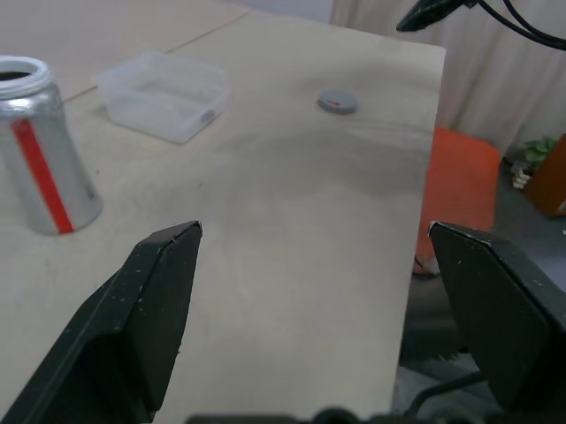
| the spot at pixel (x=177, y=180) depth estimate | 30.4 cm |
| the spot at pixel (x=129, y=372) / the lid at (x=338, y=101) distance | 42.6 cm |
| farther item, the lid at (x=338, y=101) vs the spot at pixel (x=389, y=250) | the lid at (x=338, y=101) |
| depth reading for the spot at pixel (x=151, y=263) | 7.2 cm |
